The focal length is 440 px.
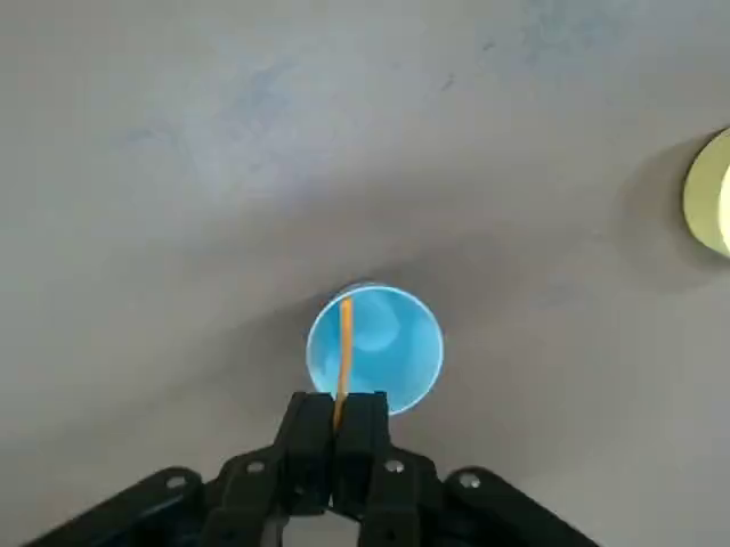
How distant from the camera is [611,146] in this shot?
1.039 feet

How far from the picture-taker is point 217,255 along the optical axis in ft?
0.991

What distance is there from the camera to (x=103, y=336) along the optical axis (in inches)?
12.07

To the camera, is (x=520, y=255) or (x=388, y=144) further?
(x=520, y=255)

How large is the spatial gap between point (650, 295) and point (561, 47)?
0.203 metres

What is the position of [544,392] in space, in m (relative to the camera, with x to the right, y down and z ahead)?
(0.145, 0.094, 0.362)

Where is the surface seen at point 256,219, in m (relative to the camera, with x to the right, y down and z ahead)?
(-0.076, -0.040, 0.299)

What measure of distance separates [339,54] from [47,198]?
20.9 centimetres

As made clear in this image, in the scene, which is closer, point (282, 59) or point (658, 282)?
point (282, 59)

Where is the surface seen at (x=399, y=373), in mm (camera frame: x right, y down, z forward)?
(21, 64, 296)

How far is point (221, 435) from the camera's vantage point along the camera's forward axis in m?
0.337

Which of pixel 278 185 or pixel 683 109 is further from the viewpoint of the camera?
pixel 683 109

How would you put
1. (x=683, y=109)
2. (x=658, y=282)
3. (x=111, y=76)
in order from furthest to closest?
(x=658, y=282)
(x=683, y=109)
(x=111, y=76)

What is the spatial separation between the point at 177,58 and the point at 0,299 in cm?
19.8

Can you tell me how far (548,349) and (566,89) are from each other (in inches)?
7.64

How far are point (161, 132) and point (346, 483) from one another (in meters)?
0.254

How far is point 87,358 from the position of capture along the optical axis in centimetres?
30.9

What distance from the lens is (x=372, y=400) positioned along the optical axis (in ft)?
0.445

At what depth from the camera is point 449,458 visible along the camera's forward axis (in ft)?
1.206

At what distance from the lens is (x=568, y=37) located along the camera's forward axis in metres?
0.295

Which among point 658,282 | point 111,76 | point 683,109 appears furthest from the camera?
point 658,282

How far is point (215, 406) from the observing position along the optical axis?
330mm

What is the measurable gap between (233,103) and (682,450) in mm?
472
